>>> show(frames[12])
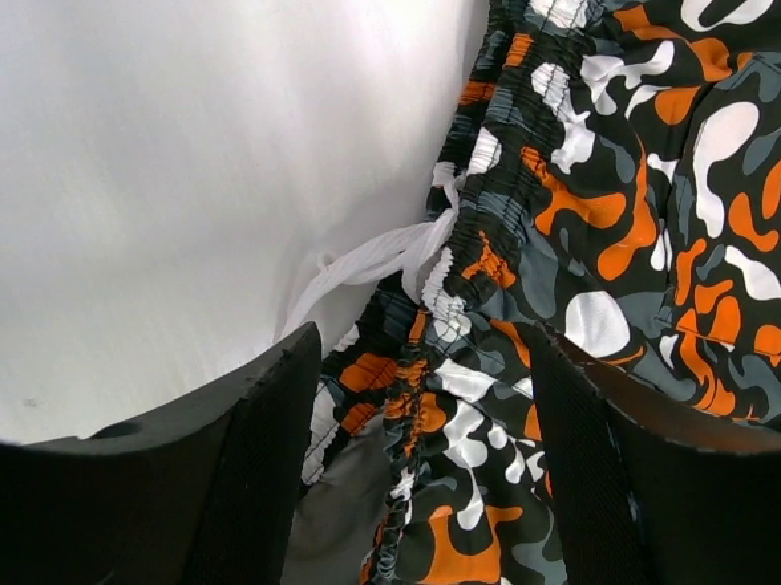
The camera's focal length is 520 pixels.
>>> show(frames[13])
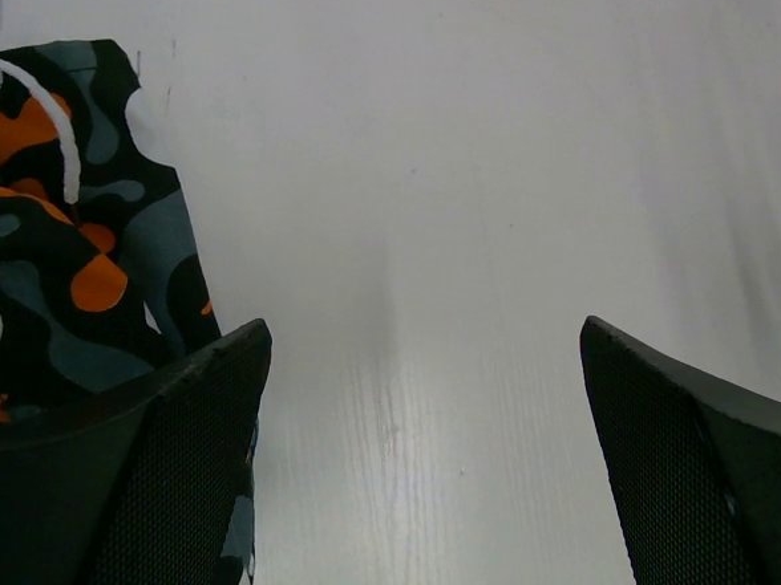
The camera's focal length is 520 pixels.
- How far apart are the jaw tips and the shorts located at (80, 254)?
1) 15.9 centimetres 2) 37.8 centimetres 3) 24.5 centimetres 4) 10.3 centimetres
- 4
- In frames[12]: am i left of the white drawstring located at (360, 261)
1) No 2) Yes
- 1
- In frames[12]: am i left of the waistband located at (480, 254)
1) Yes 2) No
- 1
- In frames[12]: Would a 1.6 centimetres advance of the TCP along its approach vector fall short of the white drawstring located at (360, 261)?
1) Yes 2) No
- 1
